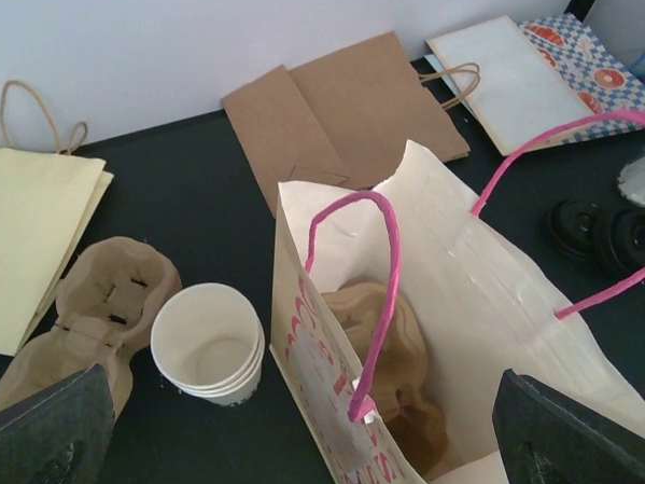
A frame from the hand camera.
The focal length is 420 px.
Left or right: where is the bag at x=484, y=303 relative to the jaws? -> right
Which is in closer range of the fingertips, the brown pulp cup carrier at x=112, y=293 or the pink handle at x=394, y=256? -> the pink handle
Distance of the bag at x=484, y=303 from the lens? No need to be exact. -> ~28 cm
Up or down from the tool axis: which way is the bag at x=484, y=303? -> down
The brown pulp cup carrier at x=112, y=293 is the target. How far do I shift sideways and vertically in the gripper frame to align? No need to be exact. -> 21 cm to the left, 18 cm down
